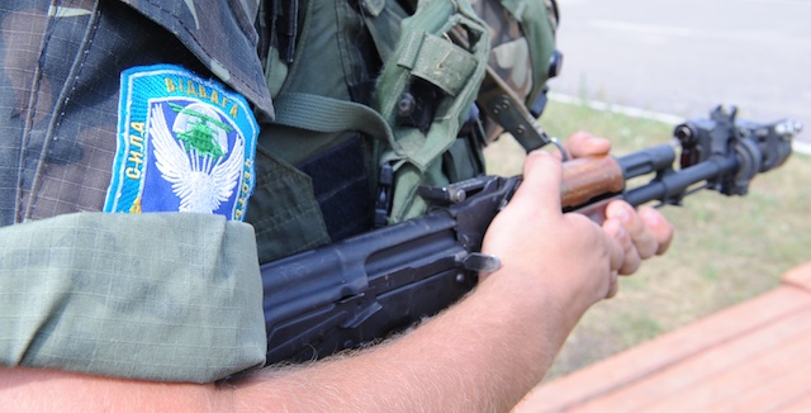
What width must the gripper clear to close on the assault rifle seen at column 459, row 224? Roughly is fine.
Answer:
3 inches
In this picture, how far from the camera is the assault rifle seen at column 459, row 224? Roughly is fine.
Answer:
45 inches
